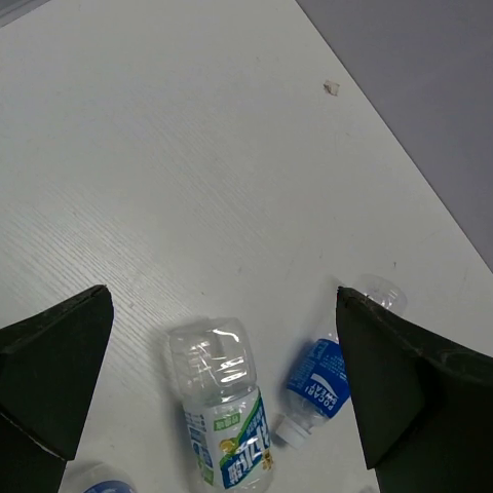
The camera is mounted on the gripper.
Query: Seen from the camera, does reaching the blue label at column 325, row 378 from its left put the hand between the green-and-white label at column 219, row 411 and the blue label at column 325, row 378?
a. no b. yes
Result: b
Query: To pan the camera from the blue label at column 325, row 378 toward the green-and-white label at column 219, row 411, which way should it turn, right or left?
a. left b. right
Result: a
